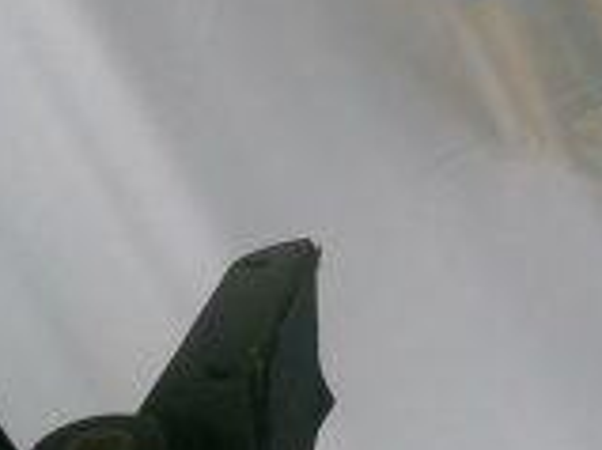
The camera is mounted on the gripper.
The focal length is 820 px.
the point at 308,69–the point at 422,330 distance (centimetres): 13
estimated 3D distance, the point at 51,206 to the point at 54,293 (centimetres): 4
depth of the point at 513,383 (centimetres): 39
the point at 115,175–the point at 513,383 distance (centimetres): 21
